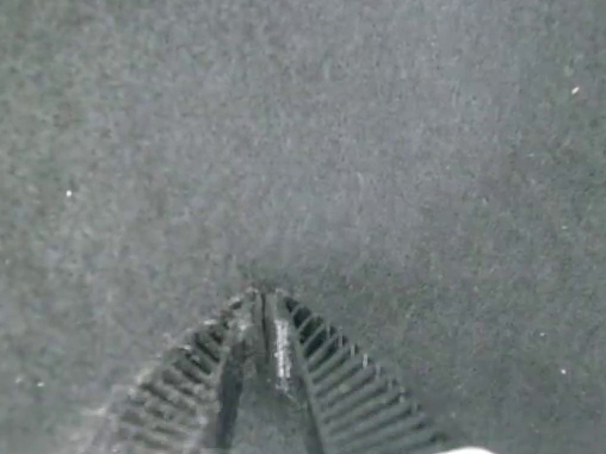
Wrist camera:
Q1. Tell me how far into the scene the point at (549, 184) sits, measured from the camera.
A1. 5.1 inches

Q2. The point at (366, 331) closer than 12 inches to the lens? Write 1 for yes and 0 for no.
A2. 1

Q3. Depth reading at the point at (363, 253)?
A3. 5.0 inches

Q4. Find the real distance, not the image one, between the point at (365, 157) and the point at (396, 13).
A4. 1.3 inches

